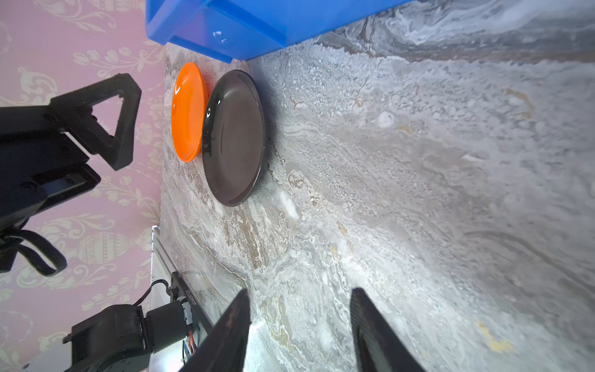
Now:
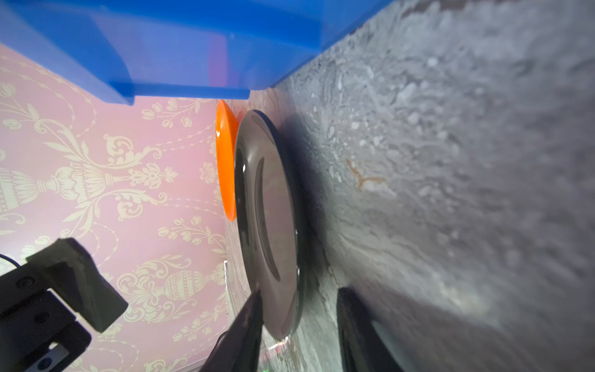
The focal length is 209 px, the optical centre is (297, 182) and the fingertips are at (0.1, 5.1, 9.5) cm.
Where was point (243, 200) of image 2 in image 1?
[210, 130]
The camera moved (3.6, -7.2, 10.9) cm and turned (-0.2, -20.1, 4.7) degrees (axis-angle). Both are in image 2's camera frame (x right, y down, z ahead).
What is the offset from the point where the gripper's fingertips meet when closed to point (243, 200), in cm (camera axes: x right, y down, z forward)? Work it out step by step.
Same point in image 1: (210, 130)
Lens distortion: small, but non-square pixels can throw off triangulation
Depth ≈ 20.8 cm
Right of the camera ≈ -5.4 cm
Down from the camera ≈ 1.6 cm
Offset = (right, down, depth) − fingertips = (-5.4, 1.6, 20.8) − (0.1, 5.1, 9.5) = (-5.5, -3.5, 11.3) cm
Between the fingers? no
